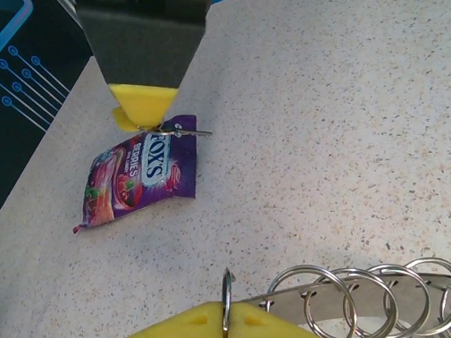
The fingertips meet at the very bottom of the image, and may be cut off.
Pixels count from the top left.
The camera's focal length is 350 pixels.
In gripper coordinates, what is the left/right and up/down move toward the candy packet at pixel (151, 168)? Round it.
The sideways and vertical offset from the gripper's axis to the candy packet at pixel (151, 168) is 3 in left and 3 in down.
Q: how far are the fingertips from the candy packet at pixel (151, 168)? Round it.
About 12 in from the candy packet at pixel (151, 168).
